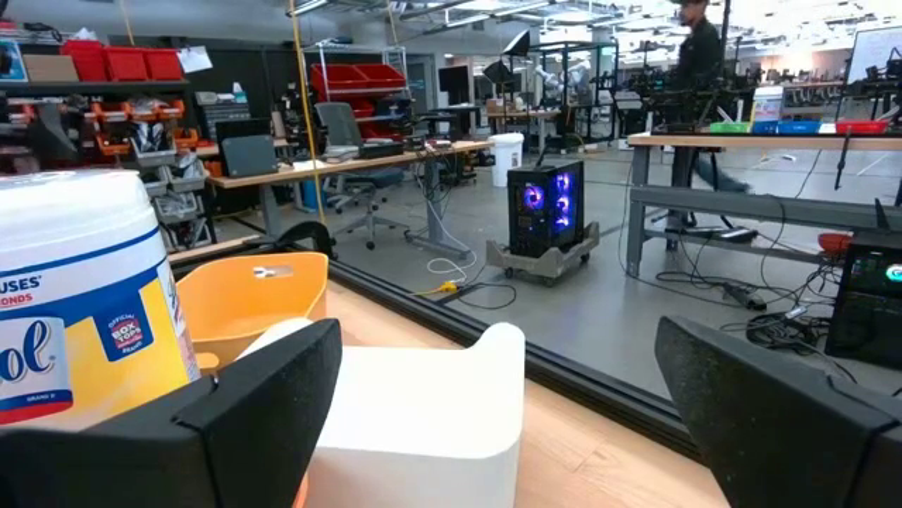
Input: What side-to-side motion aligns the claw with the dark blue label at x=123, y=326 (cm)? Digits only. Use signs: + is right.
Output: -13.2
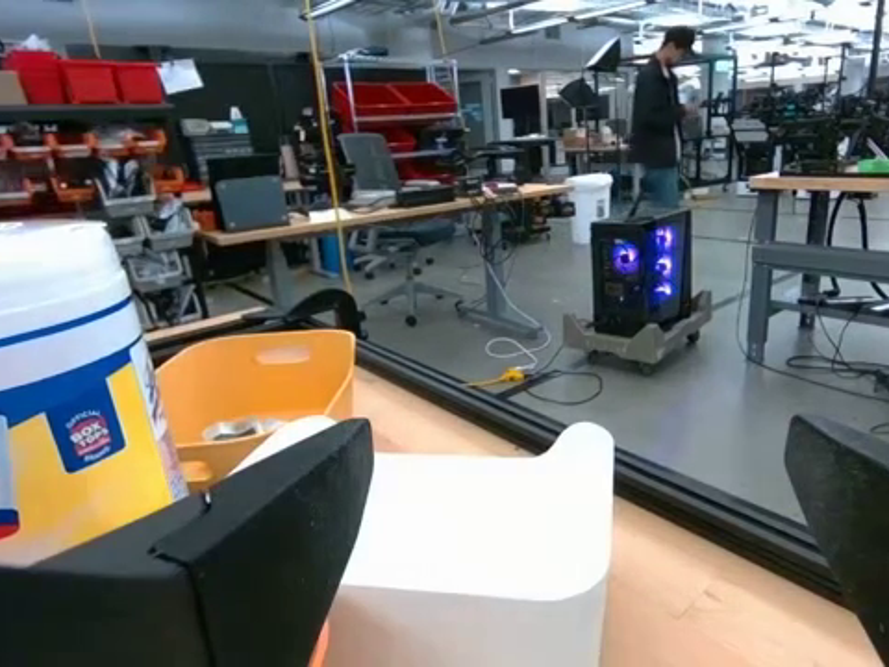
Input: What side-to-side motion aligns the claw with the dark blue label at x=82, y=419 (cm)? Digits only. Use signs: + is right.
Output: -13.2
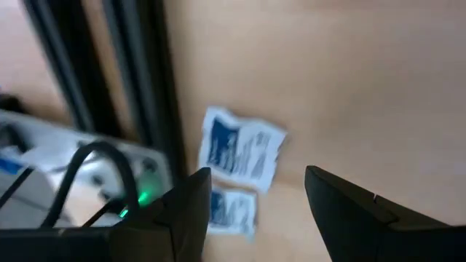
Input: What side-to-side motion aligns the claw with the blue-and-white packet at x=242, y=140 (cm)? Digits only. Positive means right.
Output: -0.6
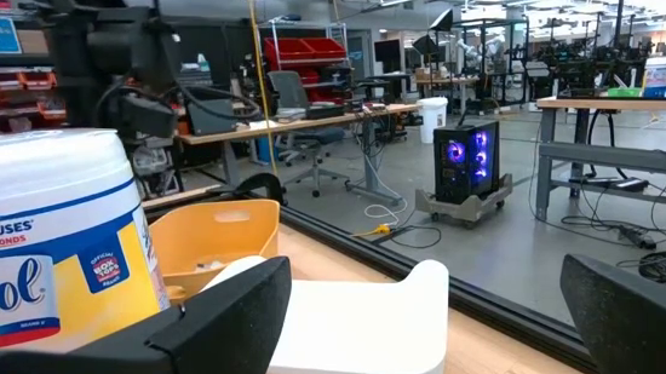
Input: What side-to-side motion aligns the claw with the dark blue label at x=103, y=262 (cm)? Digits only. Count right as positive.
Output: -13.2
